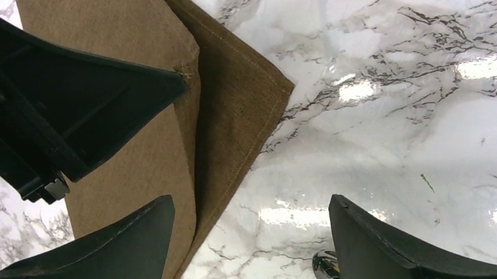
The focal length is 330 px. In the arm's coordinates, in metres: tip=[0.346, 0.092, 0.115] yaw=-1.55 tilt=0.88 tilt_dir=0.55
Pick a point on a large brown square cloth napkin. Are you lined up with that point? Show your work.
Large brown square cloth napkin: pixel (111, 9)
Where the gripper would land, going straight down: (328, 170)
Error right in the image ≈ -0.218 m
Error up in the image ≈ 0.145 m
Image right, in the arm's axes = (cos(yaw), sin(yaw)) = (cos(-1.55), sin(-1.55)) = (0.021, -1.000)
Image up, in the arm's axes = (-sin(yaw), cos(yaw)) = (1.000, 0.021)
Move = error right × image right + error up × image up = -0.218 × (0.021, -1.000) + 0.145 × (1.000, 0.021) = (0.140, 0.221) m
Target = tip + move = (0.346, 0.092) + (0.140, 0.221) = (0.486, 0.313) m
Distance to move = √(0.140² + 0.221²) = 0.262 m
Lined up (within 0.02 m)? 0.262 ≥ 0.02, so no
